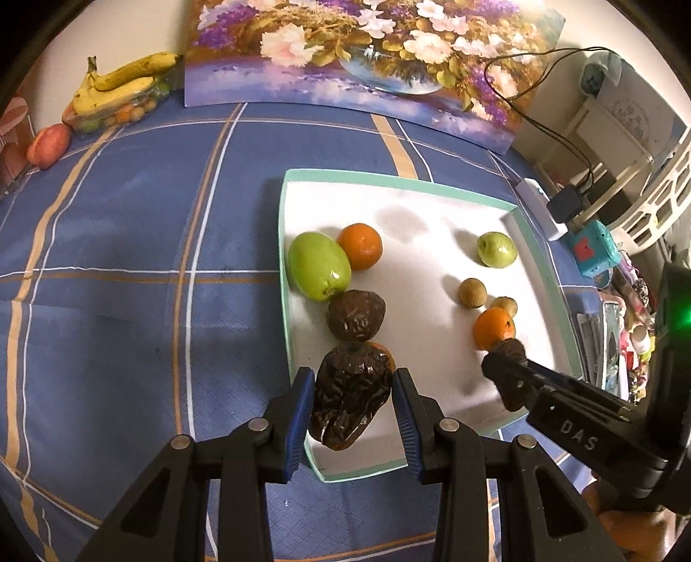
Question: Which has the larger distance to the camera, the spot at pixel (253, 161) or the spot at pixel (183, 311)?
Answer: The spot at pixel (253, 161).

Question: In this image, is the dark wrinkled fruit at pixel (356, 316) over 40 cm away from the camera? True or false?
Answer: False.

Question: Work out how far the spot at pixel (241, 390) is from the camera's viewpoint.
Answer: About 15.5 cm.

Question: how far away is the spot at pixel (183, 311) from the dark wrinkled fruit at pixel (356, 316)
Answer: About 12.3 cm.

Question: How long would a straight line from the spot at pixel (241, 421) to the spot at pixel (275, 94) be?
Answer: About 40.8 cm.

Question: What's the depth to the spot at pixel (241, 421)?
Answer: About 14.7 cm.

